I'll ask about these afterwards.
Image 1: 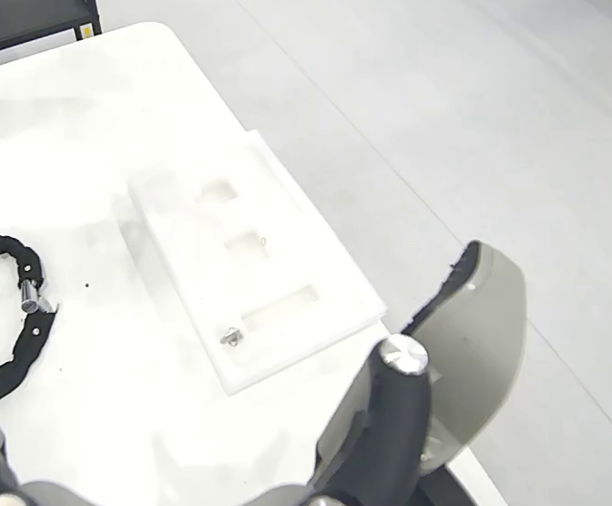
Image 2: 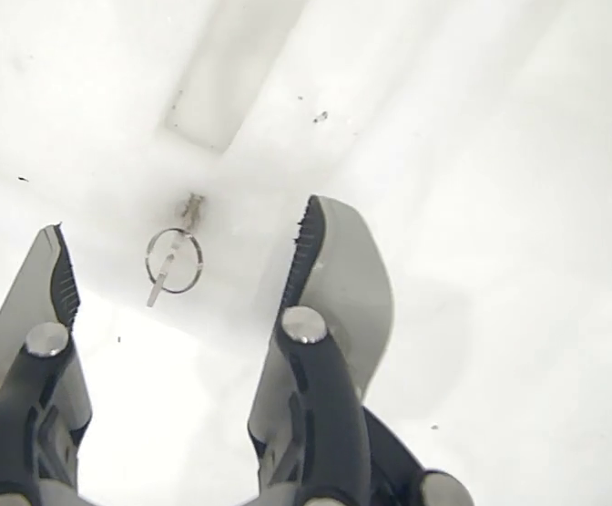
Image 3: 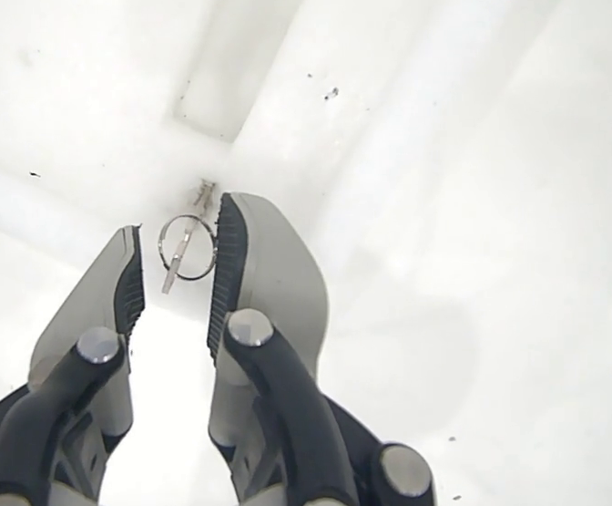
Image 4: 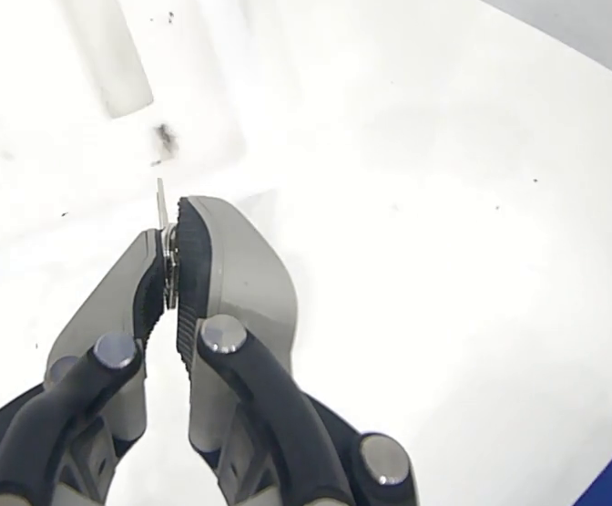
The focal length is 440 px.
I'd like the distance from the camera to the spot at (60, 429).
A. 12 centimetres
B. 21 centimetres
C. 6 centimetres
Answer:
C. 6 centimetres
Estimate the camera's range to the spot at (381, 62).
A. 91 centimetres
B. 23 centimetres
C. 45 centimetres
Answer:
B. 23 centimetres
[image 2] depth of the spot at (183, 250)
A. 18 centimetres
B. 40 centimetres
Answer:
A. 18 centimetres
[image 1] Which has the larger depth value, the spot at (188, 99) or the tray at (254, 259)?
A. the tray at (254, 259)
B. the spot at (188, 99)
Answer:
B. the spot at (188, 99)
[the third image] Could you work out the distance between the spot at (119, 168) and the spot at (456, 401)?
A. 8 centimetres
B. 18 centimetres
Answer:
B. 18 centimetres
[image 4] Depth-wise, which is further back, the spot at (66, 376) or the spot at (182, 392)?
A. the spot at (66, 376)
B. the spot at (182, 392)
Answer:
B. the spot at (182, 392)
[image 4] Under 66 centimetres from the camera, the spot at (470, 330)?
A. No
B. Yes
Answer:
B. Yes
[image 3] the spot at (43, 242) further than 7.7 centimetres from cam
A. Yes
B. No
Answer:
A. Yes
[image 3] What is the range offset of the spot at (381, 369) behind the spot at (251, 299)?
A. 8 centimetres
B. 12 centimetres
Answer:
B. 12 centimetres
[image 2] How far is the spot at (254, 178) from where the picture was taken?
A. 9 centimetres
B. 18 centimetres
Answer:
B. 18 centimetres
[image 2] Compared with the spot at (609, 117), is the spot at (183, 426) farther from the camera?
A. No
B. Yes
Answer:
B. Yes
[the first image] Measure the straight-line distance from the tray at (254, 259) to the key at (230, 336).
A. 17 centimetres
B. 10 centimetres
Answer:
B. 10 centimetres
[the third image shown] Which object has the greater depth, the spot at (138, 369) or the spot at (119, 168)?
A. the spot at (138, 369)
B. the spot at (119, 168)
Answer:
A. the spot at (138, 369)
